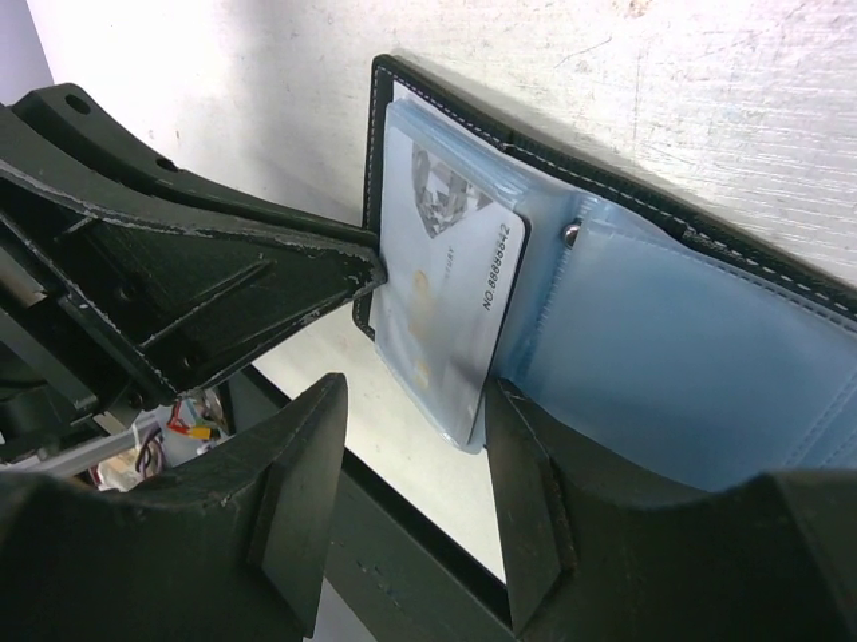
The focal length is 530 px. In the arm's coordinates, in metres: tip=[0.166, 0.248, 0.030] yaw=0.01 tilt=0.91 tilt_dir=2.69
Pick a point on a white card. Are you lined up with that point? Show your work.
White card: pixel (450, 241)
Where the gripper would land if it went straight down: (453, 366)
Gap right in the image ≈ -0.003 m
Gap up in the image ≈ 0.039 m
Image right, in the arm's axes = (cos(yaw), sin(yaw)) = (cos(0.01), sin(0.01)) = (1.000, 0.010)
Image up, in the arm's axes = (-sin(yaw), cos(yaw)) = (-0.010, 1.000)
Move = gap right * image right + gap up * image up = -0.003 * (1.000, 0.010) + 0.039 * (-0.010, 1.000) = (-0.003, 0.039) m
New position = tip + move = (0.166, 0.248) + (-0.003, 0.039) = (0.163, 0.287) m
Length of the move = sqrt((-0.003)^2 + 0.039^2) = 0.039 m
Lined up (within 0.02 m)? 0.039 >= 0.02, so no
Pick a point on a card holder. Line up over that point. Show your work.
Card holder: pixel (664, 333)
Where the gripper would land if it went straight down: (453, 366)
Gap right in the image ≈ 0.055 m
Gap up in the image ≈ 0.034 m
Image right, in the arm's axes = (cos(yaw), sin(yaw)) = (cos(0.01), sin(0.01)) = (1.000, 0.010)
Image up, in the arm's axes = (-sin(yaw), cos(yaw)) = (-0.010, 1.000)
Move = gap right * image right + gap up * image up = 0.055 * (1.000, 0.010) + 0.034 * (-0.010, 1.000) = (0.055, 0.035) m
New position = tip + move = (0.166, 0.248) + (0.055, 0.035) = (0.221, 0.283) m
Length of the move = sqrt(0.055^2 + 0.035^2) = 0.065 m
Lined up before moving (within 0.02 m)? 0.065 >= 0.02, so no
